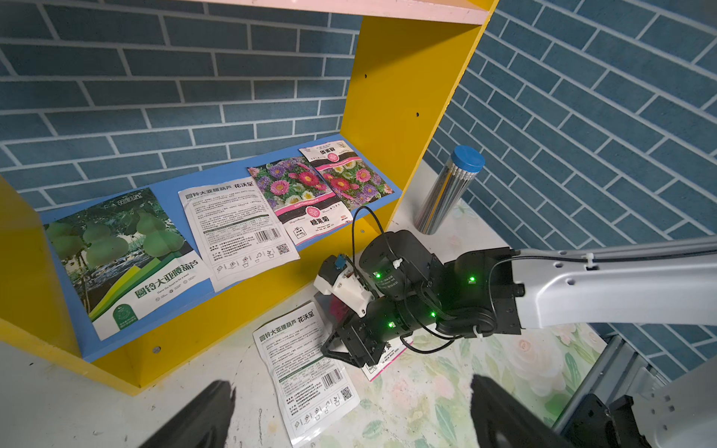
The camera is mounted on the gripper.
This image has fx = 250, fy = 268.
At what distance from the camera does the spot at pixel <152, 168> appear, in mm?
481 millimetres
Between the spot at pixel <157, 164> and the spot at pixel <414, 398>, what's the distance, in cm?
61.3 centimetres
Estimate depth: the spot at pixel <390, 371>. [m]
0.433 metres
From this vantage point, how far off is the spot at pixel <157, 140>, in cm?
45.0 centimetres
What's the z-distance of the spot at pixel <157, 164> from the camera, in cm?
47.9 centimetres
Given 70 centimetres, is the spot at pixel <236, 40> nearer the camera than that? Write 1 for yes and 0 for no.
1
